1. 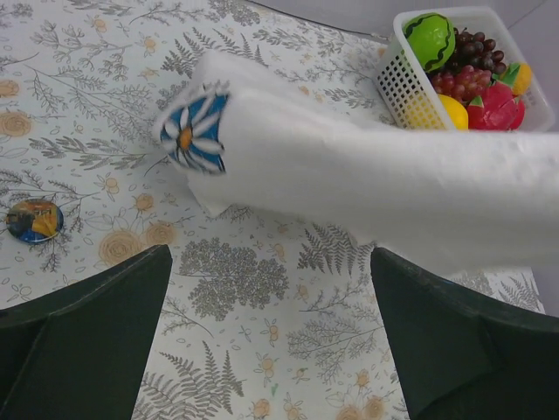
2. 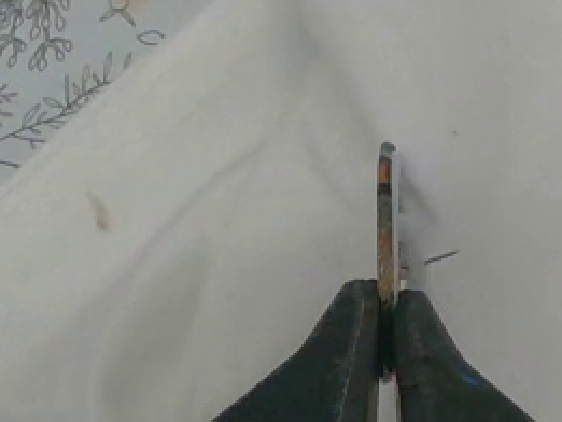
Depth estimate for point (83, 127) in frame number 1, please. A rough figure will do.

~36 centimetres

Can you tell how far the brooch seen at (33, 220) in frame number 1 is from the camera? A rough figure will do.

~31 centimetres

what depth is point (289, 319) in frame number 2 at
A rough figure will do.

~23 centimetres

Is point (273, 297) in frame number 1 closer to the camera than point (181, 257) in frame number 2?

no

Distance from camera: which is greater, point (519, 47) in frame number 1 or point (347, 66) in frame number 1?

point (519, 47) in frame number 1

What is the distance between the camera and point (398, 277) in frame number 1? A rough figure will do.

~12 centimetres

